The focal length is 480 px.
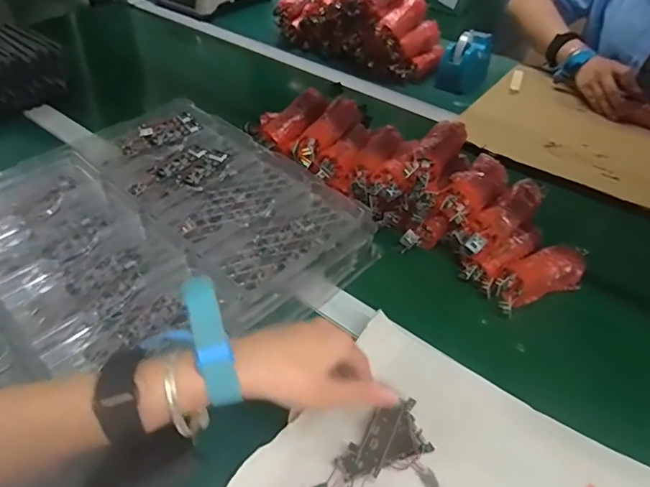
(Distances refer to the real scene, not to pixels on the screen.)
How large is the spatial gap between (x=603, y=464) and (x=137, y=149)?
654 millimetres

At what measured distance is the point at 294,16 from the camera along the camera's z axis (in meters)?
1.009

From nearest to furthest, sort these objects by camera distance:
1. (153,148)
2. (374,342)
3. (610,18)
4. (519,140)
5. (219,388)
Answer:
1. (219,388)
2. (374,342)
3. (153,148)
4. (519,140)
5. (610,18)

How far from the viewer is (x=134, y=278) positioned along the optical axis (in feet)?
1.626

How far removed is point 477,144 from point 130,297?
0.560 metres

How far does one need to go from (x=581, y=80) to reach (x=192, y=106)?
688 mm

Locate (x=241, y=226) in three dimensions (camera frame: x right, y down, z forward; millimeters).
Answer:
(-97, -20, 556)

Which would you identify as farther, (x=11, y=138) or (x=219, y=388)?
(x=11, y=138)

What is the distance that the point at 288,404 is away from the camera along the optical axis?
329 millimetres

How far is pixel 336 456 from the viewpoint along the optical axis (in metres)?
0.388

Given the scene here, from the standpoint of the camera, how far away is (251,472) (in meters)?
0.381

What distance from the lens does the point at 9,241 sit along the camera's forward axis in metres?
0.538

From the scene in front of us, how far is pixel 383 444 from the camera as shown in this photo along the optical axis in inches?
15.56

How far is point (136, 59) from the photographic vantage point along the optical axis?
136.0 cm

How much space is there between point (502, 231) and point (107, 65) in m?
1.299

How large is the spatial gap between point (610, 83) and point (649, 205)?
274 mm

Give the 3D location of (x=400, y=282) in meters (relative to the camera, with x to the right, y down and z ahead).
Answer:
(0.098, 0.051, 0.620)

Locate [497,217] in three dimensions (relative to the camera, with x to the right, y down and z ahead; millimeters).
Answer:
(193, -29, 534)

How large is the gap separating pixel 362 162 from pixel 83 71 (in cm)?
114.5

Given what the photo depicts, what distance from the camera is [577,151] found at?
0.762m

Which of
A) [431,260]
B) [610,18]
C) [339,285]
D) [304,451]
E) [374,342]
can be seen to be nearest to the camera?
[304,451]

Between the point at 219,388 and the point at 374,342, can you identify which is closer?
the point at 219,388

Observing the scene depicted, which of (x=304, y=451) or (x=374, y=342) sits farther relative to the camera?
(x=374, y=342)
